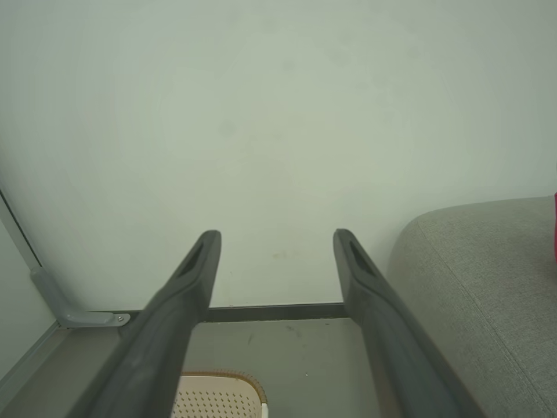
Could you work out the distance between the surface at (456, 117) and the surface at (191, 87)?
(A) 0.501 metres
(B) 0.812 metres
A

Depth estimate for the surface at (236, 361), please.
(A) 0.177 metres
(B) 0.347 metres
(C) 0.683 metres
C

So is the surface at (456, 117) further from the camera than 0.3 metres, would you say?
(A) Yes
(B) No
A

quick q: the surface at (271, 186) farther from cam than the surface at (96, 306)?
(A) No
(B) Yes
A

